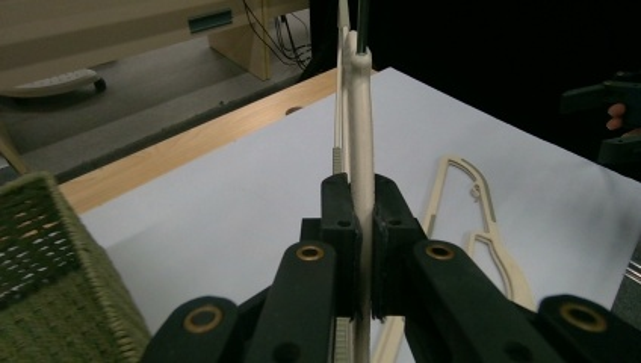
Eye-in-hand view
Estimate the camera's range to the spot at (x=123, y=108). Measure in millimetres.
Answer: Approximately 1517 mm.
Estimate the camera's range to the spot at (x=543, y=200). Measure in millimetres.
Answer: Approximately 449 mm.
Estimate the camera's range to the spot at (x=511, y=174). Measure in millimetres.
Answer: Approximately 483 mm.
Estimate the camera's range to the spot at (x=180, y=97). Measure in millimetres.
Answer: Approximately 1603 mm.
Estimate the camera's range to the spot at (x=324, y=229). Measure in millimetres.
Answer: Approximately 78 mm.
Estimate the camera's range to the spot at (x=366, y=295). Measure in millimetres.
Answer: Approximately 85 mm.
